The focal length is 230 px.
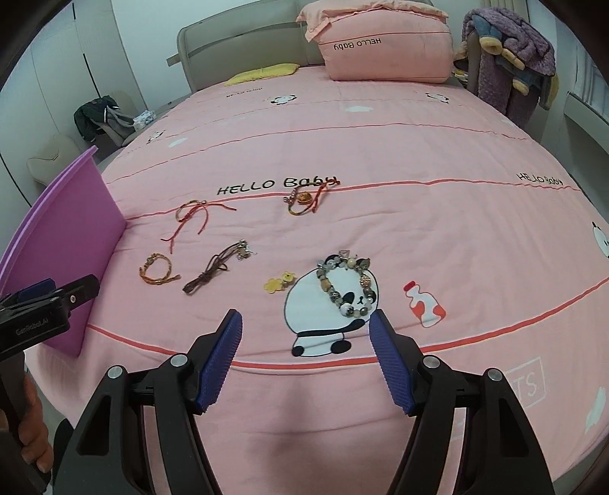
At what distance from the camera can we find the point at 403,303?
20.7 centimetres

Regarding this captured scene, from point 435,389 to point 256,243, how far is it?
255 millimetres

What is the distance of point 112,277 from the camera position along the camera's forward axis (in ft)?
0.943

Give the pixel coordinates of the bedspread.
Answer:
[438, 160]

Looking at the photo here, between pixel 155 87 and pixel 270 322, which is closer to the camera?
pixel 270 322

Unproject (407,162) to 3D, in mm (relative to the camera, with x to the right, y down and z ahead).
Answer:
(175, -171, 356)

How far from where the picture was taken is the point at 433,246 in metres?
0.242

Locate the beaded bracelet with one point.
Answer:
[347,286]

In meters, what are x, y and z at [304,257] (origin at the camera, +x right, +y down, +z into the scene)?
(-0.002, -0.004, 0.264)

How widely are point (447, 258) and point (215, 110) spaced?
1.014 metres

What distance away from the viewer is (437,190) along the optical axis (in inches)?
11.82

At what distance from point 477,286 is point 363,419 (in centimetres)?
17.4

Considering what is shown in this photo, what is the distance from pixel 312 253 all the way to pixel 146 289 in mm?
225

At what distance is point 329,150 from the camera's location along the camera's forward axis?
0.406 meters

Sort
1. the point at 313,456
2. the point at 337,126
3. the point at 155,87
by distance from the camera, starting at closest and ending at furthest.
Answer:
1. the point at 313,456
2. the point at 337,126
3. the point at 155,87

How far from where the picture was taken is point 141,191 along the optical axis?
1.508ft

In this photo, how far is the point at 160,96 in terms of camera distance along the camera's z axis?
147.8 centimetres

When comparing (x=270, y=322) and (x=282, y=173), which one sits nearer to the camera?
(x=270, y=322)

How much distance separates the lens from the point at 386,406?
0.488 feet
